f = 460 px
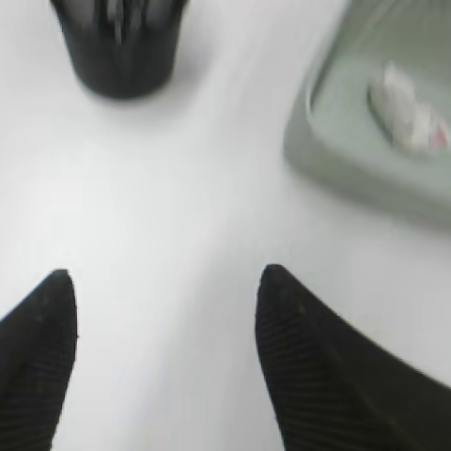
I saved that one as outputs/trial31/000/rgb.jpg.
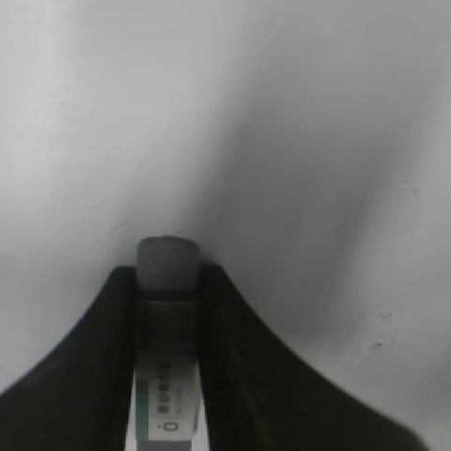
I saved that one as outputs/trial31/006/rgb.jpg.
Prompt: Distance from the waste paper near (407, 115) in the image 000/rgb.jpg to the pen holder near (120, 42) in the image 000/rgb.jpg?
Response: They're about 0.204m apart.

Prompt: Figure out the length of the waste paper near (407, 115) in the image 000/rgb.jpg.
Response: Around 0.071m long.

